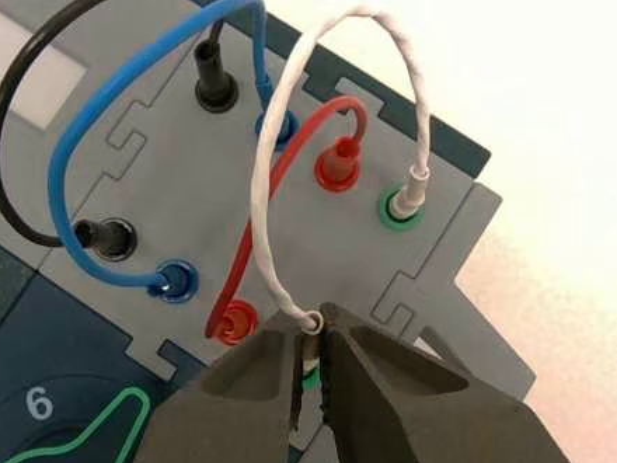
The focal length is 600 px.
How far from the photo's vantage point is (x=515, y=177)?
0.280 metres

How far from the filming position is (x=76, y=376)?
17.8cm

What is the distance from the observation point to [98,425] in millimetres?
157

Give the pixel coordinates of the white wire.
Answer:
(285, 96)

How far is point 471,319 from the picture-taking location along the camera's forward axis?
0.185 m

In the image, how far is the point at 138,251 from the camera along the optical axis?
182 mm

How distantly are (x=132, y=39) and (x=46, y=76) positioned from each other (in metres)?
0.030

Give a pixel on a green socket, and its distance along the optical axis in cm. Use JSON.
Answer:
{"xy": [401, 212], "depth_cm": 18.1}

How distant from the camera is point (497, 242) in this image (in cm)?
27.7

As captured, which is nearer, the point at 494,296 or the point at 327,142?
the point at 327,142

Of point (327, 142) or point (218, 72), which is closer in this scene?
point (218, 72)

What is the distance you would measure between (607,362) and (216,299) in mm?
189

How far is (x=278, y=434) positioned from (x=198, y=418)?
0.012 metres

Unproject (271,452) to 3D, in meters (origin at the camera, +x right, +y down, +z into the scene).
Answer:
(-0.005, 0.027, 0.073)

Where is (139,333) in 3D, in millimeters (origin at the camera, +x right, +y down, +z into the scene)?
(-52, 31, 180)

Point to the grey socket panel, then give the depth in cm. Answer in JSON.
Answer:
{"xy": [161, 162], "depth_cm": 18.5}

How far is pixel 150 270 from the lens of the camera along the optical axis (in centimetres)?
18.1

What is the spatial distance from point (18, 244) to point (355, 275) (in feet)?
0.345

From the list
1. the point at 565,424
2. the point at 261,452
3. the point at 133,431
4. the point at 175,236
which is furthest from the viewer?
the point at 565,424

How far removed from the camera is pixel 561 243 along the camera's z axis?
278 millimetres
